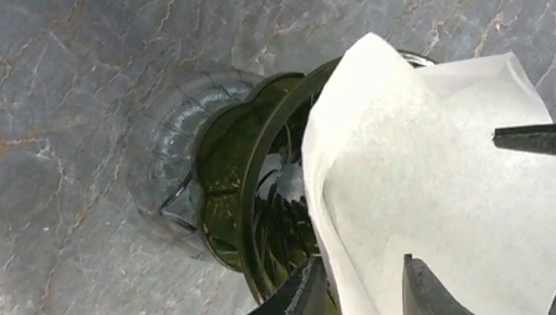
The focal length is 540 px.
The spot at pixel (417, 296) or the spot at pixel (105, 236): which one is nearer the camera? spot at pixel (417, 296)
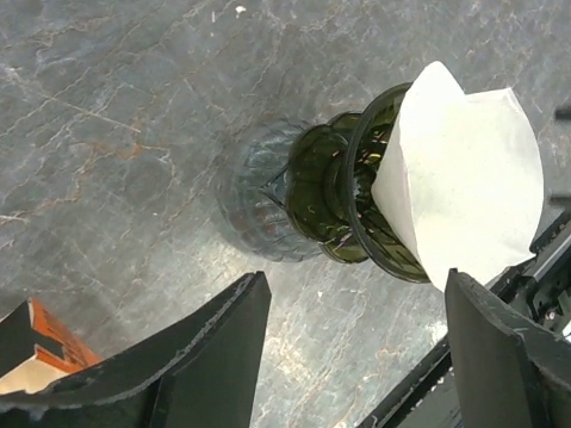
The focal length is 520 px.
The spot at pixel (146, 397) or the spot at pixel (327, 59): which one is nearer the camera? spot at pixel (146, 397)
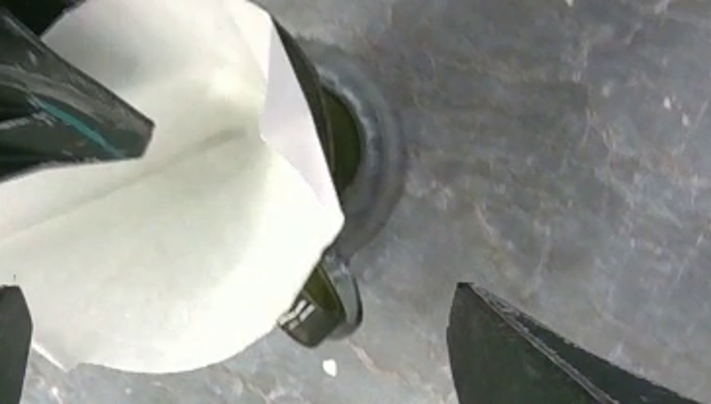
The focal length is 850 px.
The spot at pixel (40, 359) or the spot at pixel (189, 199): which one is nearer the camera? spot at pixel (189, 199)
